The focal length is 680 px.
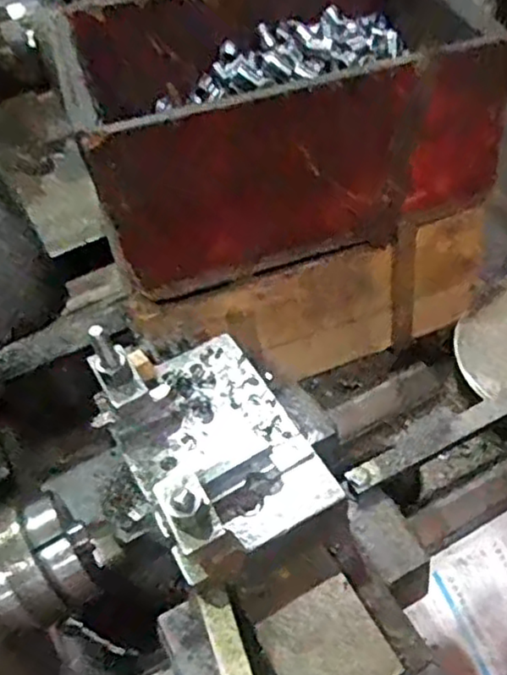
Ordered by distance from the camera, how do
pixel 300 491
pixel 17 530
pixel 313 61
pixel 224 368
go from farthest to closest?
pixel 313 61, pixel 224 368, pixel 300 491, pixel 17 530

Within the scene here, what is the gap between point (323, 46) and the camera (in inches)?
26.24

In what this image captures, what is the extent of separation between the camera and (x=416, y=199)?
2.064 feet

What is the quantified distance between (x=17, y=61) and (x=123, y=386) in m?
0.835

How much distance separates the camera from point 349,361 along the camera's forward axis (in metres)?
0.758

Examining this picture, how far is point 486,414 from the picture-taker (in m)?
0.496

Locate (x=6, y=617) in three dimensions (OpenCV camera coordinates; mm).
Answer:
(-134, 154, 374)

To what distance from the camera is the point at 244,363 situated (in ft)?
1.700

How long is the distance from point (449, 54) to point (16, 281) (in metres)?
0.408

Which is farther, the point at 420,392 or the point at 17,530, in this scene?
the point at 420,392

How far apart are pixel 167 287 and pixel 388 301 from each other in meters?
0.233

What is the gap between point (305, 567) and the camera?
1.447 ft

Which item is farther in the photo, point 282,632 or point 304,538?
point 304,538

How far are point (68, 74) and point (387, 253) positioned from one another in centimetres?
30.8

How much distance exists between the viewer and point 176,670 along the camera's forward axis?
1.401ft

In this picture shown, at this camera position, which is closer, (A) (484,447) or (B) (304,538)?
(B) (304,538)

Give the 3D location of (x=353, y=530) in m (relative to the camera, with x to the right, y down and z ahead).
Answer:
(0.071, 0.138, 0.467)

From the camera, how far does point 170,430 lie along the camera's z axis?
1.592ft

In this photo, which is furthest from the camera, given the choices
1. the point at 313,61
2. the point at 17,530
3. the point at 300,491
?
the point at 313,61

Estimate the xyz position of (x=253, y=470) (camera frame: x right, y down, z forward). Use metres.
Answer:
(0.000, 0.086, 0.432)

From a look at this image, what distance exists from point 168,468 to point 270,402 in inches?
3.35

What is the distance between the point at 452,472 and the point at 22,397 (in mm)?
546

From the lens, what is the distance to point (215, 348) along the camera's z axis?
1.755 feet
